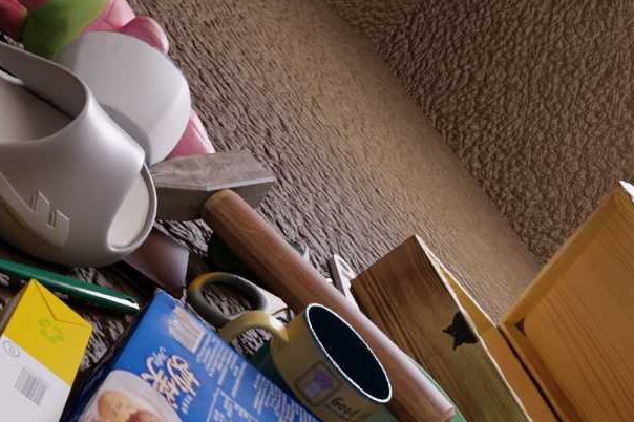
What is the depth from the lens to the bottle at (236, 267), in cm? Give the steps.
Opposite edges: (206, 250), (309, 258)
Real size across the view ≈ 9.7 cm
Size in pixels = √((309 - 206)² + (258 - 250)²) = 103 px
Focal length ≈ 960 px
Distance from the camera = focal length × real size / size in pixels = 960 × 9.7 / 103 = 90.4 cm
